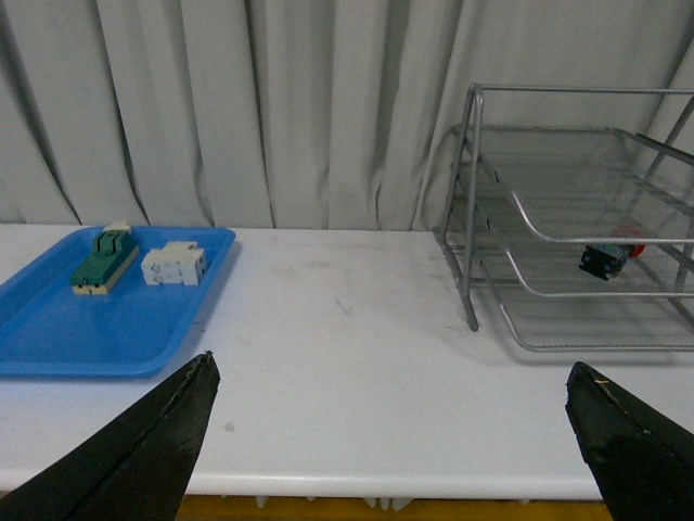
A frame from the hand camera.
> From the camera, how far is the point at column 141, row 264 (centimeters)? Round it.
59 cm
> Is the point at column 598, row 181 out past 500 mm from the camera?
Yes
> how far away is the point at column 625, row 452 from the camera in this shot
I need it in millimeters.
80 mm
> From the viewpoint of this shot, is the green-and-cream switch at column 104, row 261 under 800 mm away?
Yes
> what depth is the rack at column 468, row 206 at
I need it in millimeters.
532 mm
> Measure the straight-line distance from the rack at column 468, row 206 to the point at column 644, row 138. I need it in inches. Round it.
12 in
